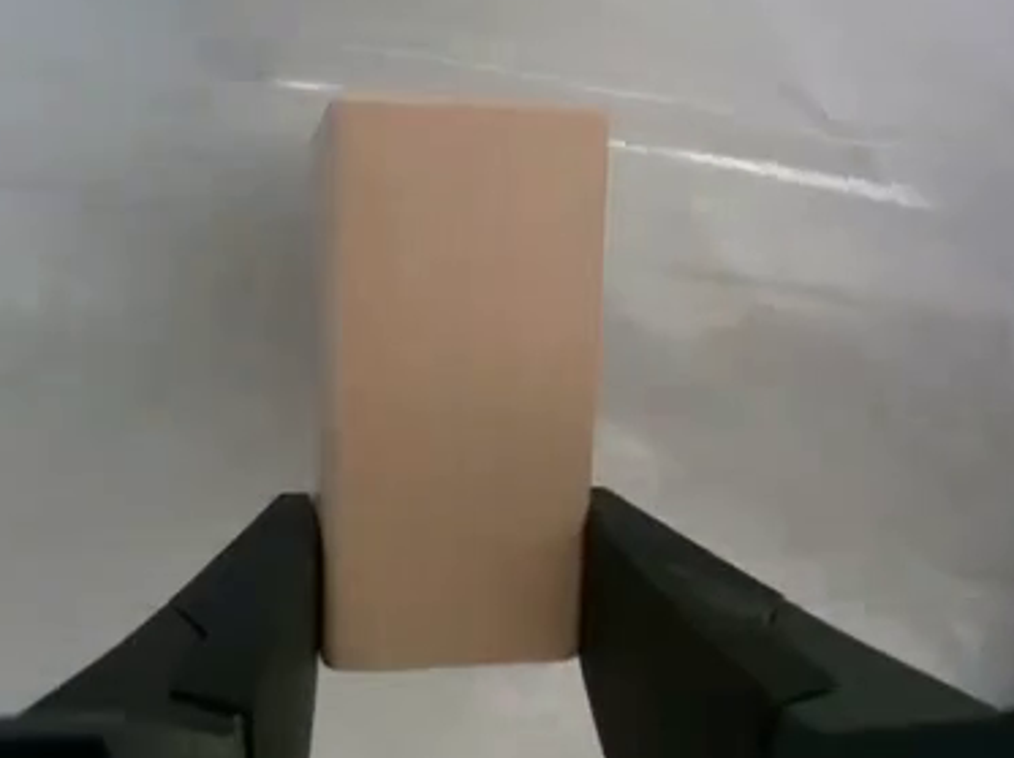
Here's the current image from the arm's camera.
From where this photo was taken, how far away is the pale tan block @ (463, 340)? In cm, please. approximately 9.0 centimeters
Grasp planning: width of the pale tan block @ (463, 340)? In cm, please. approximately 2.8 centimeters
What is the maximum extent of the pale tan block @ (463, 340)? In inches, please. approximately 2.3 inches
